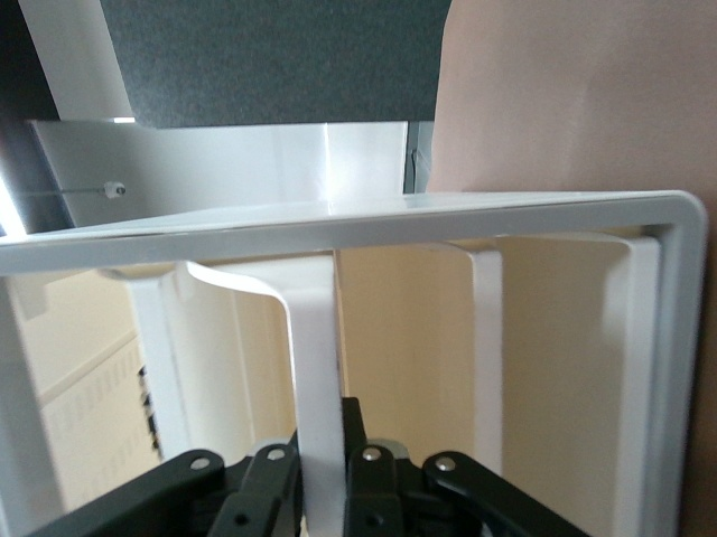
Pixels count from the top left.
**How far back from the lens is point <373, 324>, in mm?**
around 268 mm

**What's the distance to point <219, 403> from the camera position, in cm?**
around 21.2 cm

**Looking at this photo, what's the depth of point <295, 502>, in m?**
around 0.099 m

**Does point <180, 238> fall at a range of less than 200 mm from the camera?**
yep

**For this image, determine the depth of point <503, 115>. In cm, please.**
around 37.3 cm

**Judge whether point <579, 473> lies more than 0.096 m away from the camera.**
yep

